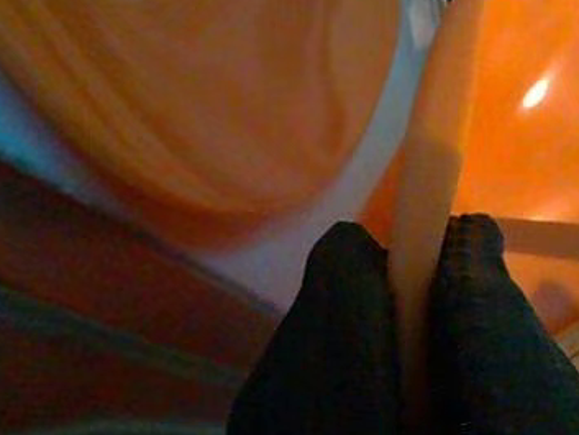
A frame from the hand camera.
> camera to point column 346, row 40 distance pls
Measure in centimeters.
That's 23.3 centimeters.
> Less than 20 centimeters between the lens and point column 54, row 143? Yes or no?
yes
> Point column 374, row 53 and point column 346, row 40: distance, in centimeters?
Around 2.3 centimeters, point to point.
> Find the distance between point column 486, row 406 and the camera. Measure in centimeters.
Roughly 6.0 centimeters.
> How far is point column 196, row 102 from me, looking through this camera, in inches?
Depth: 5.9 inches.
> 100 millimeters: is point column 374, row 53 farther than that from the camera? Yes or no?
yes
